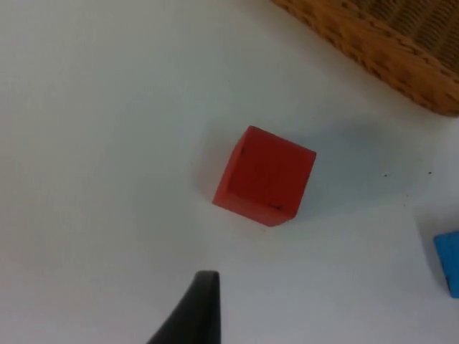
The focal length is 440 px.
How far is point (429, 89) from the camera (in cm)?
34.5
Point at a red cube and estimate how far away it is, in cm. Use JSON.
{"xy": [265, 175], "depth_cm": 28.1}
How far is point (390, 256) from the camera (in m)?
0.339
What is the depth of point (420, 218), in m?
0.352
